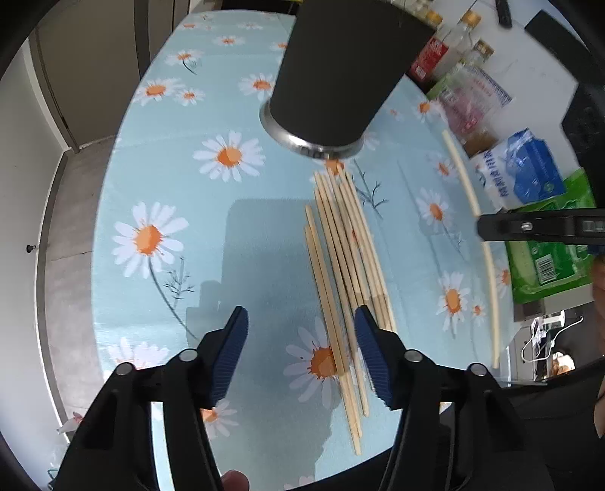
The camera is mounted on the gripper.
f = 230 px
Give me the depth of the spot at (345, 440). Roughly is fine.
Roughly 14 cm.
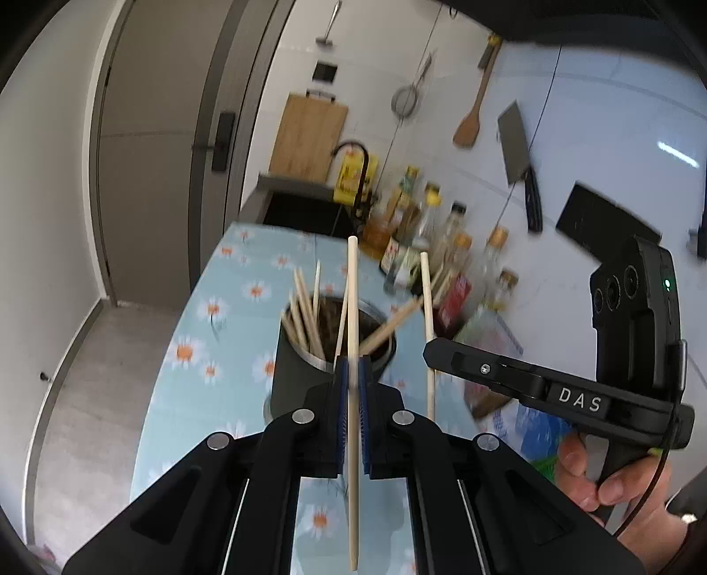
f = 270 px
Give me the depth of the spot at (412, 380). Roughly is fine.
Roughly 44 cm.
